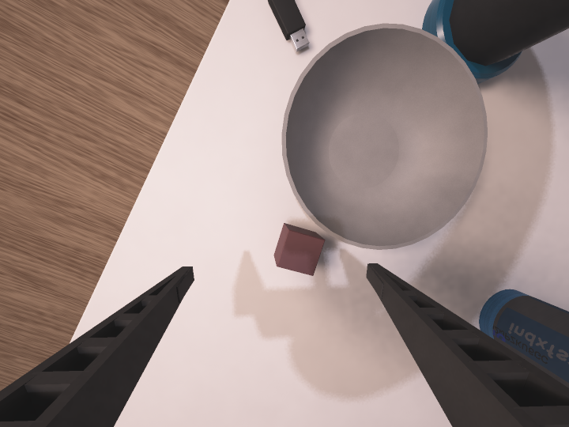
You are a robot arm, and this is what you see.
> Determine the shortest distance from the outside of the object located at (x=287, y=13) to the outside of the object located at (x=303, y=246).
5.7 inches.
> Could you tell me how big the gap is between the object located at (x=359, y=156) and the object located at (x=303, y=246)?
0.4 inches.
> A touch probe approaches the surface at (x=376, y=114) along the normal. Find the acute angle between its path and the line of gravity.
3°.
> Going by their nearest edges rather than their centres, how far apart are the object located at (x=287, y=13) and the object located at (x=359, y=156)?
1.4 inches.
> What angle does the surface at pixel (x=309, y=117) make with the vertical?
45°.
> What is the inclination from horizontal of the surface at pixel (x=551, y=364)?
89°.
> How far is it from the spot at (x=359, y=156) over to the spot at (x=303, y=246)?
3.9 inches.
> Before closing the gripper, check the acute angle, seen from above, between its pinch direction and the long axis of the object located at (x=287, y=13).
62°.
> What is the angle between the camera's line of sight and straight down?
10°.
